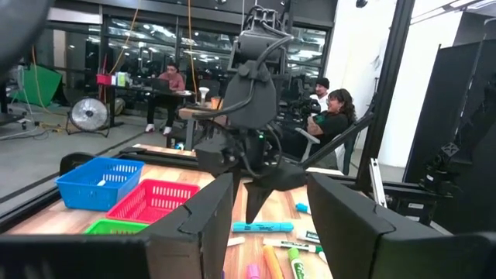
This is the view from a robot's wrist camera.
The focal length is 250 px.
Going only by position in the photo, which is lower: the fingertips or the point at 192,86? the fingertips
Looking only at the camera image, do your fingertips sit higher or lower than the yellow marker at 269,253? higher
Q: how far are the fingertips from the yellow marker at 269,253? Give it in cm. 34 cm
